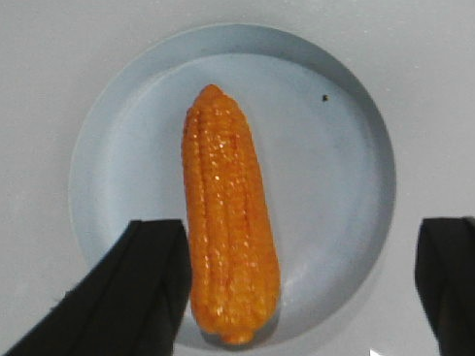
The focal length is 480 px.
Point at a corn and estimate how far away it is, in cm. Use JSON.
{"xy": [234, 291], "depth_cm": 23.5}
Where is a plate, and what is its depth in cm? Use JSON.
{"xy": [321, 139], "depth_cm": 28.4}
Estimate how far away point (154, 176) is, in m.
0.29
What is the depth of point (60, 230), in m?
0.29
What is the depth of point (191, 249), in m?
0.24
